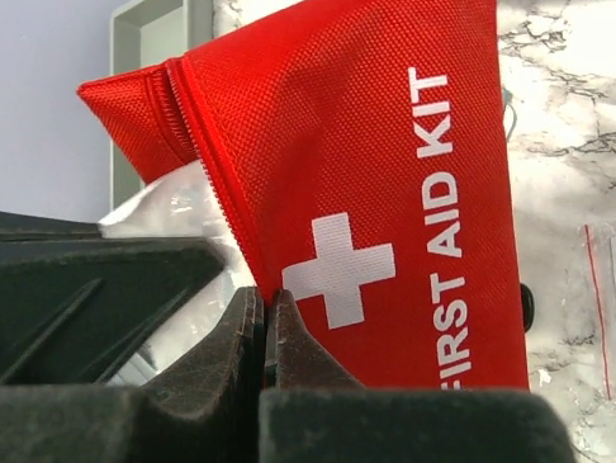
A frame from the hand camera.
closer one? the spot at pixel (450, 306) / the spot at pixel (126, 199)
spot at pixel (450, 306)
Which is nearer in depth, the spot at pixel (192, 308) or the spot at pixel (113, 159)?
spot at pixel (192, 308)
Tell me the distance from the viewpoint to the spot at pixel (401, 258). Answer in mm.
155
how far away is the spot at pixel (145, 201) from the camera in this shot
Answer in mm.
156
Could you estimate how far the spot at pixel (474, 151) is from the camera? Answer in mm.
152
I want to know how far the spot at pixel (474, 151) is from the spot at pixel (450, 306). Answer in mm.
50
